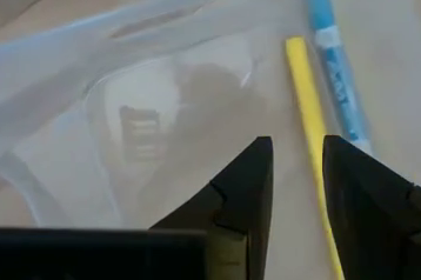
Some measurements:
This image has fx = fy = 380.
Query: Do I correct left or right to get aligned with the yellow marker seen at (305, 100)? Tell me briefly.
Result: Right, judging by the image.
Query: In the tool frame, what is the left/right and up/down move toward the blue marker seen at (328, 58)? Roughly is fine. Tell me briefly.
Result: About 3 cm to the right and 0 cm up.
Query: What's the approach-axis offset to the yellow marker seen at (305, 100) from the fingertips? Roughly is fine. Tell me briefly.
Result: Approximately 8 cm.
Query: What advance is still needed to bring the fingertips level with the blue marker seen at (328, 58)? Roughly is fine. Answer in a sentence.
Result: It's 9 cm.
